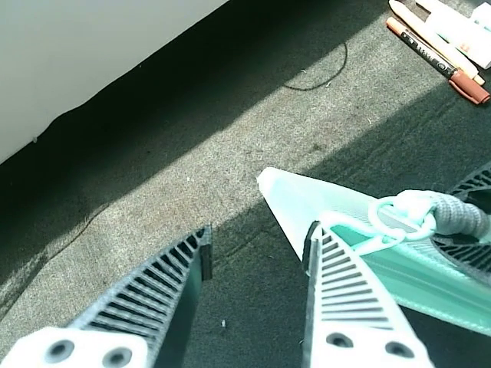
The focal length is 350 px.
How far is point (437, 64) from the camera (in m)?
0.394
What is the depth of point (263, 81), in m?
0.460
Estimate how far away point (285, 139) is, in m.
0.426
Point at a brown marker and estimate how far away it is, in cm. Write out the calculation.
Position in the image: (459, 80)
Opposite edges: (386, 20), (485, 102)
Size in pixels = √((485 - 386)² + (102 - 20)²) = 129 px
Actual size ≈ 15.3 cm
Depth = focal length · actual size / size in pixels = 350 · 15.3 / 129 = 41.5 cm
